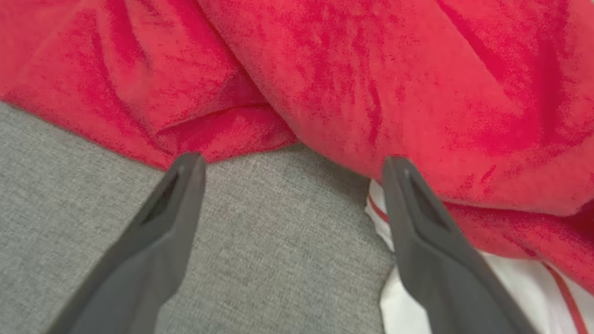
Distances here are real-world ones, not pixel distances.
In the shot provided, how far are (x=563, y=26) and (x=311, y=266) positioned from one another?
4.72 inches

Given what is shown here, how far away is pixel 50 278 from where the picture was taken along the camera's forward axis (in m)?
0.16

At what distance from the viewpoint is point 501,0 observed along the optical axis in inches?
5.98

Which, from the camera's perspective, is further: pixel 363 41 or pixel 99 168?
pixel 99 168

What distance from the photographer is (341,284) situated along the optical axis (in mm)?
172

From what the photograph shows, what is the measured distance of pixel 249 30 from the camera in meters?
0.14

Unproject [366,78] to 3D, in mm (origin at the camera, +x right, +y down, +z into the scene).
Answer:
(21, -26, 132)

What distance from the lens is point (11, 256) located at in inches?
6.44

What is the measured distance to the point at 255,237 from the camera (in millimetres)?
173

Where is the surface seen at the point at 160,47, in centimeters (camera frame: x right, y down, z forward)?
(-4.8, -4.2, 15.1)

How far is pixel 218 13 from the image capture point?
14.4 cm

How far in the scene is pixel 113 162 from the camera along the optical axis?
0.577 ft

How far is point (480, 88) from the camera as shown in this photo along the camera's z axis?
0.438 feet

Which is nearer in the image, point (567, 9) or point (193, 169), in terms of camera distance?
point (193, 169)

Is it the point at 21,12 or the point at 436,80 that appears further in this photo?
the point at 21,12

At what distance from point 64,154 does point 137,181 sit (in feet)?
0.10

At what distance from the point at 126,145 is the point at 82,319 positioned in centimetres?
11.6

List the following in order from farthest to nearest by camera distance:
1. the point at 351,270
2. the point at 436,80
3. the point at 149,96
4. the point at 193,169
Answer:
the point at 351,270, the point at 149,96, the point at 436,80, the point at 193,169

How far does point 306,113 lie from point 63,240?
0.345ft

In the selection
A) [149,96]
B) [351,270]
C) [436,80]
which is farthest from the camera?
[351,270]

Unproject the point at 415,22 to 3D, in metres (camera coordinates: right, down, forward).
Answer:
(0.036, -0.044, 0.132)

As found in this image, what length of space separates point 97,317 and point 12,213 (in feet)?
0.42

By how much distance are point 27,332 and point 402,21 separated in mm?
166
